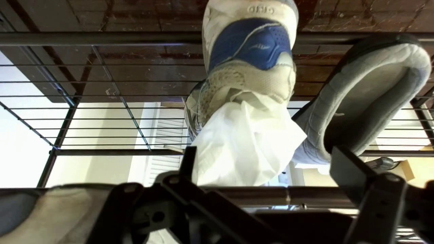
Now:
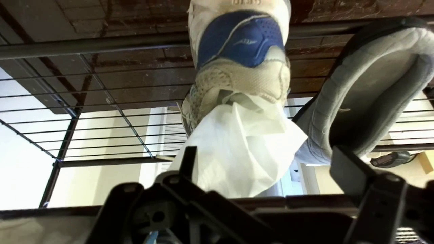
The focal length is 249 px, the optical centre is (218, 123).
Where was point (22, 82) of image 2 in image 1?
[22, 69]
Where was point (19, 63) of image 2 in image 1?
[23, 50]
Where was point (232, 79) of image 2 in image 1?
[245, 79]
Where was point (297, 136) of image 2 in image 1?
[298, 134]
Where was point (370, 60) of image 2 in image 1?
[366, 70]
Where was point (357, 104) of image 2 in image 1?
[351, 109]
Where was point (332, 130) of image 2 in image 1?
[327, 133]
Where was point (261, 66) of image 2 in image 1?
[272, 69]
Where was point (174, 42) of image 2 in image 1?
[185, 41]
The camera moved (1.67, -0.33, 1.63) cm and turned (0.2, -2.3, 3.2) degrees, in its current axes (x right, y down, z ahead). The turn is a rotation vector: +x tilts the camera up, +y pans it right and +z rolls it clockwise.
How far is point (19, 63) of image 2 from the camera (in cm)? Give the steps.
Same point in image 1: (23, 50)
Lens distortion: small
With the camera's turn undone = (23, 50) rotated by (-0.2, 2.3, -3.2) degrees = (35, 63)
Parallax in x = 35 - 19 = 16 px
Pixels from centre = 35 - 218 = -183 px
Depth = (focal length * move right - pixels from centre * move ahead) / parallax = (249 * 1.67 - (-183) * 1.63) / 16 = (415.83 - (-298.29)) / 16 = 714.12 / 16 = 44.6 cm
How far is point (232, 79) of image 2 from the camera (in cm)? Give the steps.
Same point in image 1: (245, 79)
Lens distortion: small
With the camera's turn undone = (245, 79) rotated by (-0.2, 2.3, -3.2) degrees = (253, 78)
Parallax in x = 253 - 232 = 21 px
Pixels from centre = 253 - 218 = 35 px
Depth = (focal length * move right - pixels from centre * move ahead) / parallax = (249 * 1.67 - 35 * 1.63) / 21 = (415.83 - 57.05) / 21 = 358.78 / 21 = 17.1 cm
